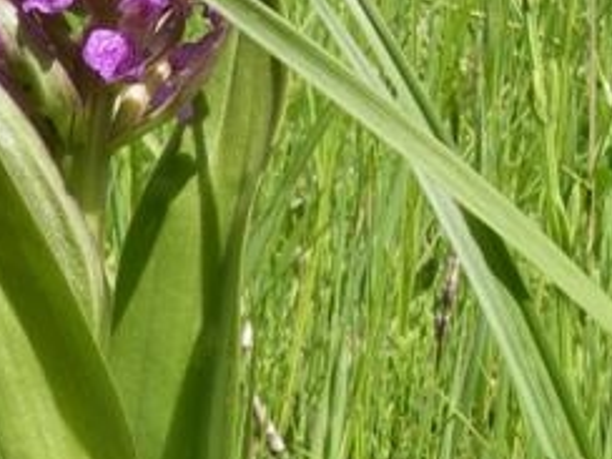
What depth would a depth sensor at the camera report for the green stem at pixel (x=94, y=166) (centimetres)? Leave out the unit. 39.2
